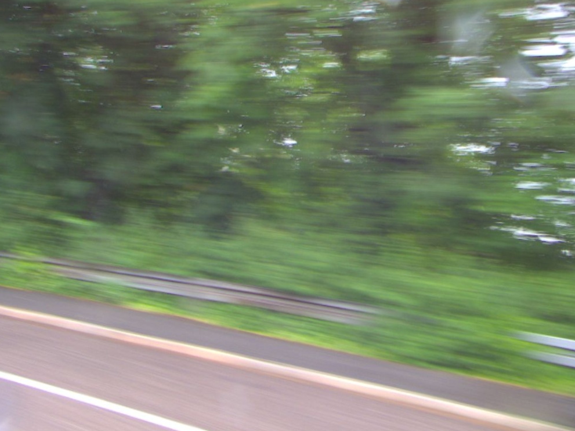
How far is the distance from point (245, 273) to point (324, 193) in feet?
20.3

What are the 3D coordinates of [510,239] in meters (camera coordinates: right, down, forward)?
(3.09, 0.32, 7.73)

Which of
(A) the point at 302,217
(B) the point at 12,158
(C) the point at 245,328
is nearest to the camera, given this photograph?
(C) the point at 245,328

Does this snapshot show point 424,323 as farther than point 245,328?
No

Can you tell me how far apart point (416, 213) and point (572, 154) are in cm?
354

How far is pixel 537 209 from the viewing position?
6956mm

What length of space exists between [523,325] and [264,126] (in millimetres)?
7456

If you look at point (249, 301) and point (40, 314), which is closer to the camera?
point (40, 314)

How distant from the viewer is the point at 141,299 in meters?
9.38

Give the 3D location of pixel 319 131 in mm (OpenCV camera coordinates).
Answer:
(615, -1489, 10678)

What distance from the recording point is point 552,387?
6.18m

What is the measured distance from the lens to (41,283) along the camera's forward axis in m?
10.2

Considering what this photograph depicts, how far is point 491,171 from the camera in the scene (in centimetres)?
771

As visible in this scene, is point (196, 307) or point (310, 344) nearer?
point (310, 344)

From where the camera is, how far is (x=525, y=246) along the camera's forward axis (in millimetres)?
7270

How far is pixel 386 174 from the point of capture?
10939 mm

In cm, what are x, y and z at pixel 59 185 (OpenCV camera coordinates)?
(-577, -73, 1501)

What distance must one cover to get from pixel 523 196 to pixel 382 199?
4.07 meters

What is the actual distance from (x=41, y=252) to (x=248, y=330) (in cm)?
519

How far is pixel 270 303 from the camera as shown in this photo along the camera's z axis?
837 cm

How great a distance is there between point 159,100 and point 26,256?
152 inches

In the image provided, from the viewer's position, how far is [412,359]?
6890mm

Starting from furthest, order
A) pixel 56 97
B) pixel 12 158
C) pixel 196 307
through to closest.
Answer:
pixel 56 97
pixel 12 158
pixel 196 307
